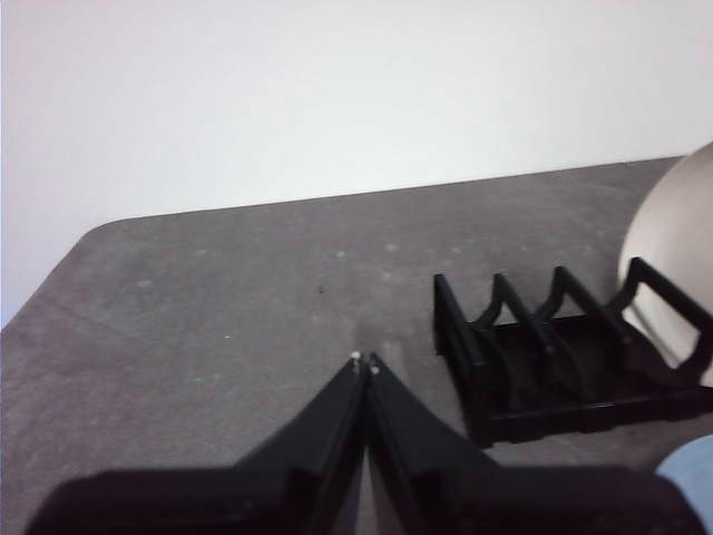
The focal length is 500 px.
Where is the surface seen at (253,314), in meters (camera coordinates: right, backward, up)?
(-0.115, -0.524, -0.048)

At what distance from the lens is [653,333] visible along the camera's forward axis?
0.431 m

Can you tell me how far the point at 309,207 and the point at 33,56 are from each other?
0.411 metres

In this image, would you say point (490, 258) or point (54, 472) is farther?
point (490, 258)

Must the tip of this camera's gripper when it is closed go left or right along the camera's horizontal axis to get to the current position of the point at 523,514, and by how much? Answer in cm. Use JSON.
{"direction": "right", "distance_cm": 1.6}

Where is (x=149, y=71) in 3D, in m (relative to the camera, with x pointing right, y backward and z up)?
(-0.293, -0.694, 0.268)

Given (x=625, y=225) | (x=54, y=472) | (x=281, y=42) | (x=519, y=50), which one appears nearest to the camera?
(x=54, y=472)

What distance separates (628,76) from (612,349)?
0.600 m

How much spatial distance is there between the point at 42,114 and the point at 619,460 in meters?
0.790

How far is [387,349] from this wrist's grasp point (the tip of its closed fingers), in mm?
333

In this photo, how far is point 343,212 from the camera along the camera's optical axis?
0.742 m

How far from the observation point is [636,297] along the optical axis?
0.449 meters

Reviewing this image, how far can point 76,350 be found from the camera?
0.492 m

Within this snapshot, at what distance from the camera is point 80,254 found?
2.236ft

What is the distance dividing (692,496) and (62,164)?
0.817m

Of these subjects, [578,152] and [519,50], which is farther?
[578,152]

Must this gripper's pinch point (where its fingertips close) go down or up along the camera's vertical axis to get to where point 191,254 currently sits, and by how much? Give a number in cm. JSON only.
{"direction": "up", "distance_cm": 4.4}

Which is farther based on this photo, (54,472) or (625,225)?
(625,225)

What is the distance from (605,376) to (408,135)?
51.5 centimetres

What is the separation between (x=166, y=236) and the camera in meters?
0.712

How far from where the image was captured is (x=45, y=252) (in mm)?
787

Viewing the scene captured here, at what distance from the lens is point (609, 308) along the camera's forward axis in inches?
17.78

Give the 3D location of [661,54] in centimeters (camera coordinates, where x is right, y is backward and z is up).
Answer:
(45.1, -77.1, 32.6)

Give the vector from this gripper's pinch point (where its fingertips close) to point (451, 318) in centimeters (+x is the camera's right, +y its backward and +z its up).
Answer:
(6.5, -24.4, -1.0)

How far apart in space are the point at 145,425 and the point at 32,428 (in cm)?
9.3

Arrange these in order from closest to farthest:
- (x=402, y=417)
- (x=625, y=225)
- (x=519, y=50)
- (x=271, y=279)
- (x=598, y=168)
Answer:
1. (x=402, y=417)
2. (x=271, y=279)
3. (x=625, y=225)
4. (x=519, y=50)
5. (x=598, y=168)

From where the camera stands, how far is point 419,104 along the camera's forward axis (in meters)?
0.762
